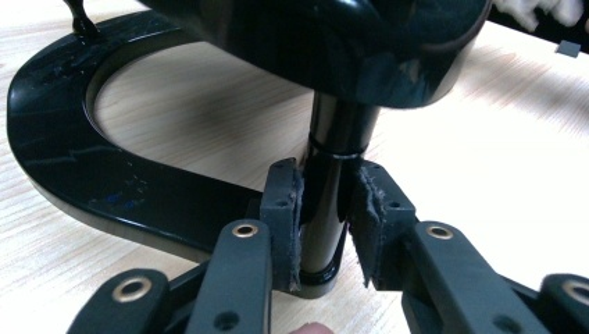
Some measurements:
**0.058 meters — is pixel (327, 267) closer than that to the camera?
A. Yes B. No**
B.

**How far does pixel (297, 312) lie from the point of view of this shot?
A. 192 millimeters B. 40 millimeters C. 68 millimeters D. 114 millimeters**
D.

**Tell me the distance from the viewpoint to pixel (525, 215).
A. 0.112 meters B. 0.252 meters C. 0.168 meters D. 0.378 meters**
C.

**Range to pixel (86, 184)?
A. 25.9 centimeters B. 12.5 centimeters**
B.

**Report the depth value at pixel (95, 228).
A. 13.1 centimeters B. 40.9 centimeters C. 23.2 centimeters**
A.

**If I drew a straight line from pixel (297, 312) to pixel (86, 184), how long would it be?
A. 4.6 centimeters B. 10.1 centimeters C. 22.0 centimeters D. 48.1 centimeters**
B.

